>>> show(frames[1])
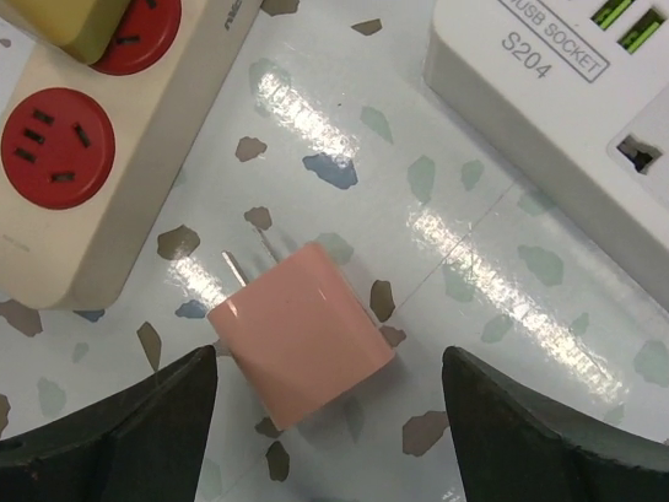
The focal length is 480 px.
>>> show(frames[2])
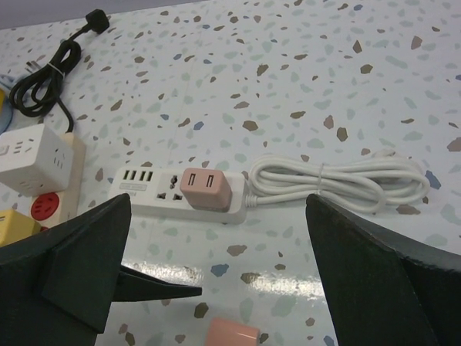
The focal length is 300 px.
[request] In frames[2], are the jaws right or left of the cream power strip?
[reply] right
